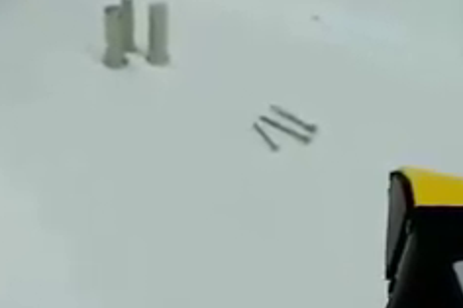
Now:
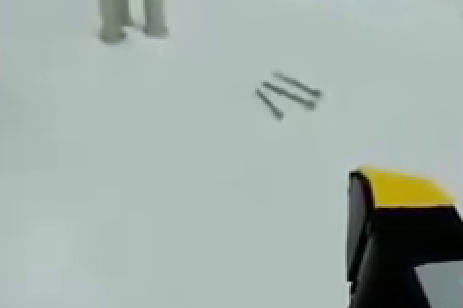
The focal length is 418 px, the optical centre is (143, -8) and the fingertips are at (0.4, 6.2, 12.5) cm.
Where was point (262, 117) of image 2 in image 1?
[259, 150]
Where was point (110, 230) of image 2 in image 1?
[105, 251]
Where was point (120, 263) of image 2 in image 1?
[114, 283]
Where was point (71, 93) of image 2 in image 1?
[72, 115]
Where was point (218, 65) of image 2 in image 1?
[219, 97]
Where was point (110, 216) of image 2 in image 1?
[105, 238]
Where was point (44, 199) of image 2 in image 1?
[38, 217]
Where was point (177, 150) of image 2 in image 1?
[176, 177]
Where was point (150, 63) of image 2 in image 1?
[152, 91]
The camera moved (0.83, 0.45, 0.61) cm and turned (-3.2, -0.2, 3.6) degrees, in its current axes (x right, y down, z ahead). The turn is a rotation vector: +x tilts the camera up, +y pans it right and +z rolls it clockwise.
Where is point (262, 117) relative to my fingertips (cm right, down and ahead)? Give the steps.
Same point in image 1: (259, 150)
Lens distortion: too large to triangulate
Estimated depth ≈ 30.9 cm
Right of the camera ≈ 9.3 cm
Down from the camera ≈ 9.8 cm
Offset = (right, down, depth) - fingertips = (9.3, 9.8, 30.9) - (0.4, 6.2, 12.5) = (8.9, 3.6, 18.4) cm
Is that point where the fingertips would close? no
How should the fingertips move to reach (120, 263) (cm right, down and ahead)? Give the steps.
Same point in image 1: (114, 283)
Lens distortion: too large to triangulate
Estimated depth ≈ 20.1 cm
Right of the camera ≈ -1.3 cm
Down from the camera ≈ 15.4 cm
Offset = (right, down, depth) - fingertips = (-1.3, 15.4, 20.1) - (0.4, 6.2, 12.5) = (-1.7, 9.2, 7.6) cm
Is that point where the fingertips would close? no
